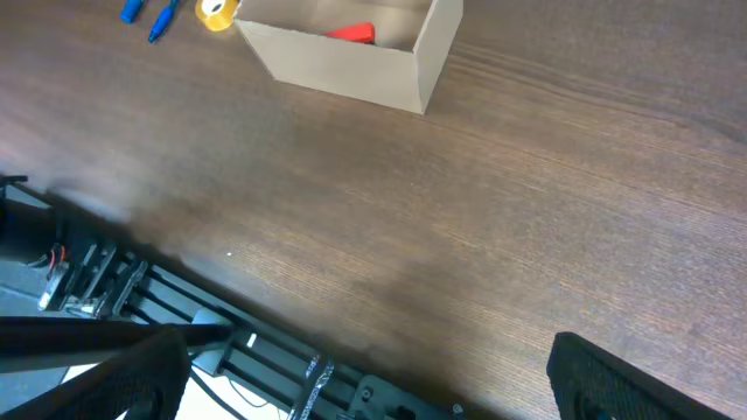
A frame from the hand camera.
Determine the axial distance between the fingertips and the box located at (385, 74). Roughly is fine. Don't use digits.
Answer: thirty-one centimetres
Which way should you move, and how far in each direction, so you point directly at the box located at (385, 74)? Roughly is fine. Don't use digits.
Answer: right one centimetre and up four centimetres
